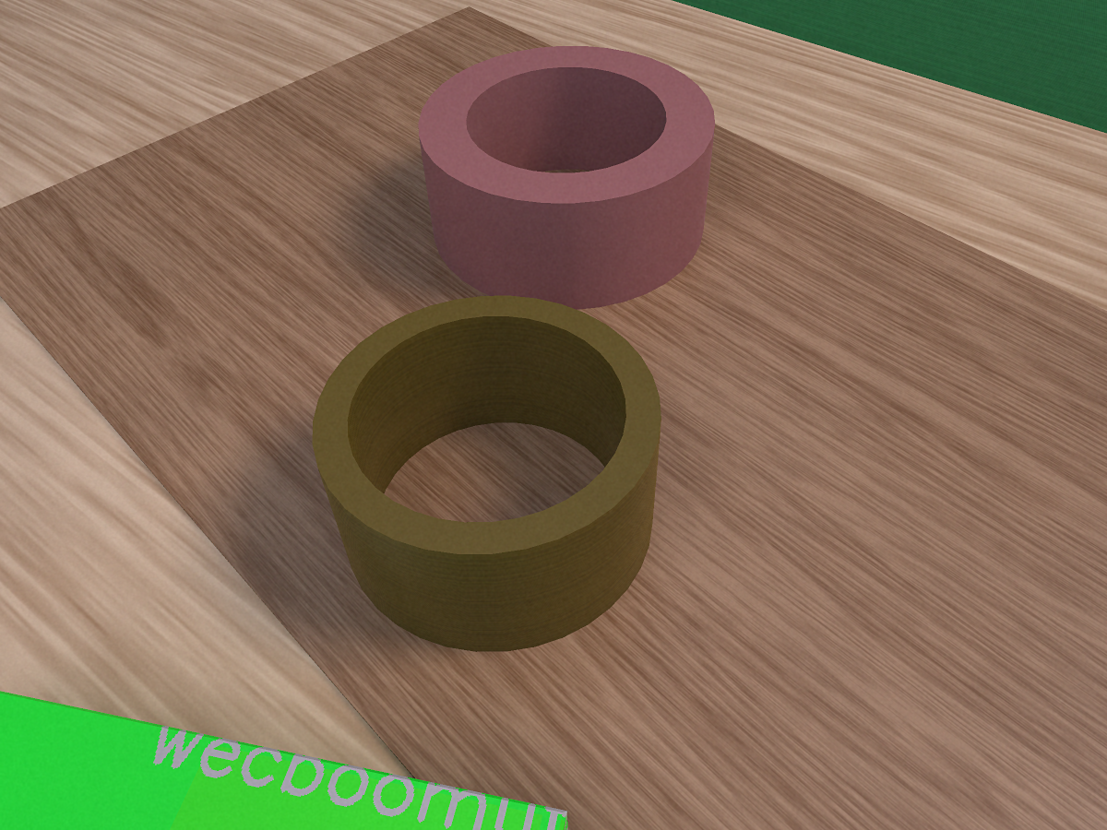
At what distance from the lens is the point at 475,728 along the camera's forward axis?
24.8 centimetres

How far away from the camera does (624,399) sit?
0.262 meters

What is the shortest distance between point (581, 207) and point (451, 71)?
20.0 centimetres

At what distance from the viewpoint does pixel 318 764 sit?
0.212 m

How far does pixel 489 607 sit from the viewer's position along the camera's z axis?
0.245 m

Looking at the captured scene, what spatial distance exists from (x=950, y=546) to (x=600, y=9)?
0.374 m

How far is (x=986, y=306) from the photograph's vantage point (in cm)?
35.2

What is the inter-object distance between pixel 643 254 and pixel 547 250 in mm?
37

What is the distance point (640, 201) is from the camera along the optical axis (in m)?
0.329

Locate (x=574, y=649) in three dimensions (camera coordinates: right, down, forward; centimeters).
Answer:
(0.6, 6.5, 26.2)

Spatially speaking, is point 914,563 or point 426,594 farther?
point 914,563

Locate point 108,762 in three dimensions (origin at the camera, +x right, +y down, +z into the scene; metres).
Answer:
(-0.101, 0.078, 0.214)

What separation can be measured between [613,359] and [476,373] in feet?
0.170

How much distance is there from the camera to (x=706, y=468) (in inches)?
11.97

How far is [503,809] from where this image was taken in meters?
0.204

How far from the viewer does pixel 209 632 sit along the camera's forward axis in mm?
271

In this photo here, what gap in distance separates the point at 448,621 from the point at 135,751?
3.14 inches

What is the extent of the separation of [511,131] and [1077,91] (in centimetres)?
51.8

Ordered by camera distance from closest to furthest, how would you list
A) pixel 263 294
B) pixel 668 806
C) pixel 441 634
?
pixel 668 806
pixel 441 634
pixel 263 294

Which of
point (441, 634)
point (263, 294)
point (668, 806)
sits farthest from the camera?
point (263, 294)

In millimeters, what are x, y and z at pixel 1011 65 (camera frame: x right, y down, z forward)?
(347, -264, 717)

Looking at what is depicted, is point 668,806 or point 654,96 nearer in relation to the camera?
point 668,806

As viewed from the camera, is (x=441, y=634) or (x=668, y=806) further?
(x=441, y=634)
